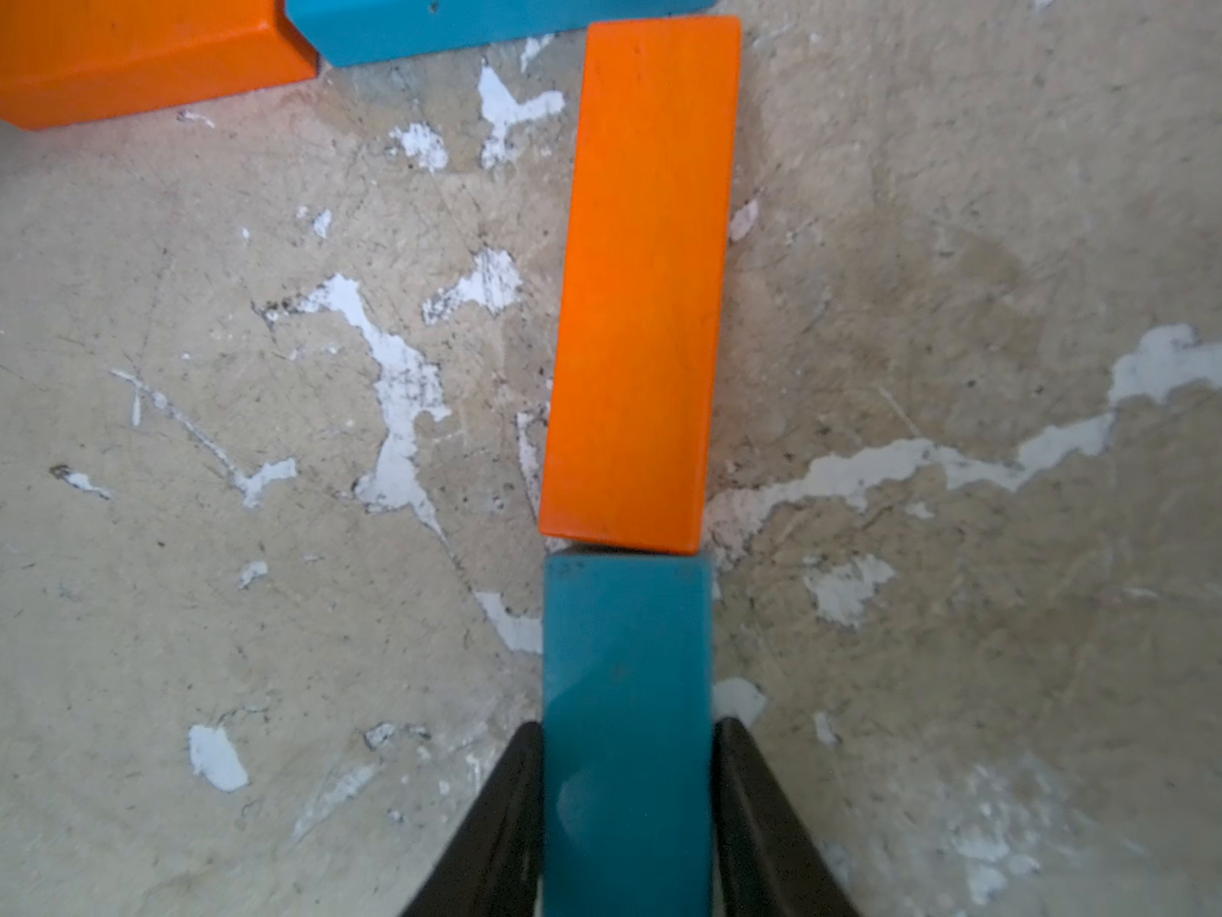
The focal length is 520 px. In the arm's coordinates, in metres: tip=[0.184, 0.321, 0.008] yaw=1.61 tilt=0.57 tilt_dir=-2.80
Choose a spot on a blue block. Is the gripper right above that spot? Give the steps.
Blue block: pixel (627, 606)
Going straight down, the gripper lands at: (628, 752)
Offset right in the image ~ 0.002 m
Offset up in the image ~ 0.027 m
Image right, in the arm's axes = (cos(yaw), sin(yaw)) = (cos(1.61), sin(1.61)) = (-0.039, 0.999)
Image up, in the arm's axes = (-sin(yaw), cos(yaw)) = (-0.999, -0.039)
Move = offset right * image right + offset up * image up = 0.002 * (-0.039, 0.999) + 0.027 * (-0.999, -0.039) = (-0.027, 0.001) m
Goal = tip + move = (0.184, 0.321) + (-0.027, 0.001) = (0.157, 0.322) m
Length of the move = sqrt((-0.027)**2 + 0.001**2) = 0.027 m
Lined up (within 0.02 m)? 0.027 >= 0.02, so no
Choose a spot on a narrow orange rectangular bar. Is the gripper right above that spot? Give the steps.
Narrow orange rectangular bar: pixel (657, 103)
Going straight down, the gripper lands at: (628, 752)
Offset right in the image ~ 0.007 m
Offset up in the image ~ 0.110 m
Image right, in the arm's axes = (cos(yaw), sin(yaw)) = (cos(1.61), sin(1.61)) = (-0.039, 0.999)
Image up, in the arm's axes = (-sin(yaw), cos(yaw)) = (-0.999, -0.039)
Move = offset right * image right + offset up * image up = 0.007 * (-0.039, 0.999) + 0.110 * (-0.999, -0.039) = (-0.110, 0.003) m
Goal = tip + move = (0.184, 0.321) + (-0.110, 0.003) = (0.074, 0.324) m
Length of the move = sqrt((-0.110)**2 + 0.003**2) = 0.110 m
Lined up (within 0.02 m)? 0.110 >= 0.02, so no
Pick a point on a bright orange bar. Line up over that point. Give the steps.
Bright orange bar: pixel (52, 62)
Going straight down, the gripper lands at: (628, 752)
Offset right in the image ~ -0.134 m
Offset up in the image ~ 0.137 m
Image right, in the arm's axes = (cos(yaw), sin(yaw)) = (cos(1.61), sin(1.61)) = (-0.039, 0.999)
Image up, in the arm's axes = (-sin(yaw), cos(yaw)) = (-0.999, -0.039)
Move = offset right * image right + offset up * image up = -0.134 * (-0.039, 0.999) + 0.137 * (-0.999, -0.039) = (-0.132, -0.139) m
Goal = tip + move = (0.184, 0.321) + (-0.132, -0.139) = (0.052, 0.182) m
Length of the move = sqrt((-0.132)**2 + (-0.139)**2) = 0.192 m
Lined up before the move (within 0.02 m)? 0.192 >= 0.02, so no
